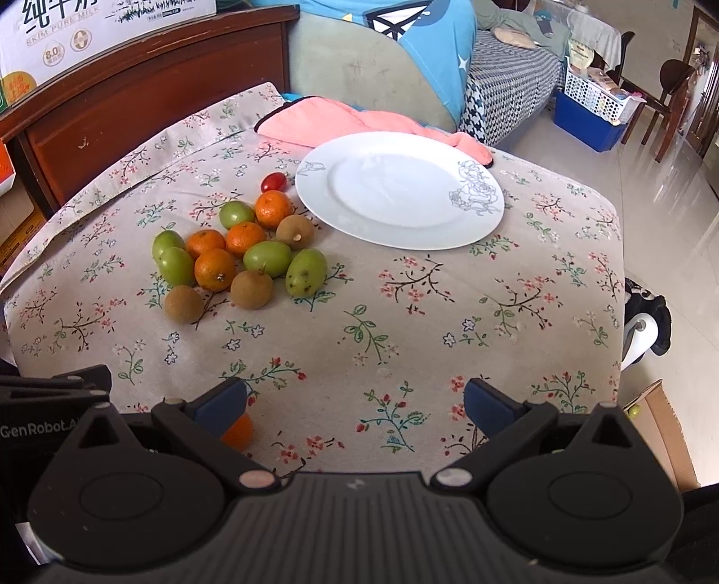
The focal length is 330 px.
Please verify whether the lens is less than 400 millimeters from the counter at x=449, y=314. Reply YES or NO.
YES
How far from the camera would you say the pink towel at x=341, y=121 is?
about 368 millimeters
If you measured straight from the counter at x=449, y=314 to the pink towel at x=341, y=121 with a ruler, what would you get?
about 282 millimeters
